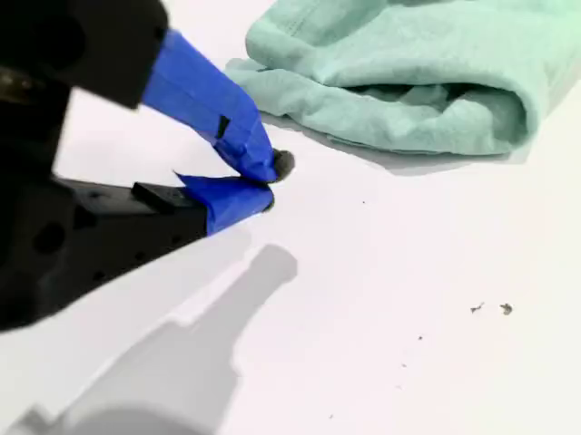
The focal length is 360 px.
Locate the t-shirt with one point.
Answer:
(408, 82)

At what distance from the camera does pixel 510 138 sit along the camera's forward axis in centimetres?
12.1
